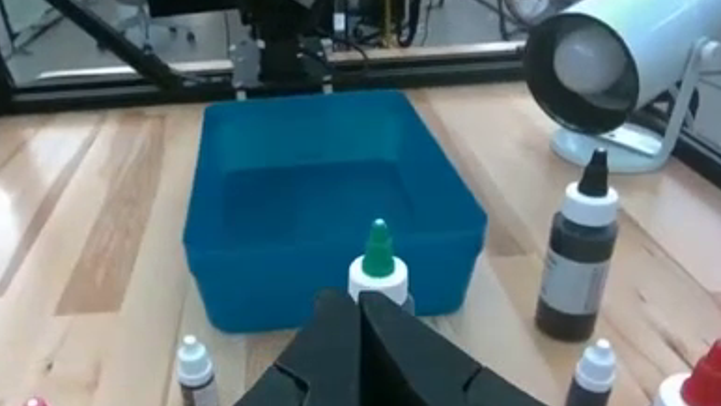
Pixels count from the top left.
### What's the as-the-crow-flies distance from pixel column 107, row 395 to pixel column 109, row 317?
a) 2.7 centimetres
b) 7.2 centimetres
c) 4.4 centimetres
b)

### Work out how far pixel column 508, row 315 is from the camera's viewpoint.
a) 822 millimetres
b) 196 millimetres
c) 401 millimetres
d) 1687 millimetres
c)

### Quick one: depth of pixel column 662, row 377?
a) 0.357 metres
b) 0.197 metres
a)

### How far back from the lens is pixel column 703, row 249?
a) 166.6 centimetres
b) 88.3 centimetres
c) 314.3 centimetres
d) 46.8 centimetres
d)

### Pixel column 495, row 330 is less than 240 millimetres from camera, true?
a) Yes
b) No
b)

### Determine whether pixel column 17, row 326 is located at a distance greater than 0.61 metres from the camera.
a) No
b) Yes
a)

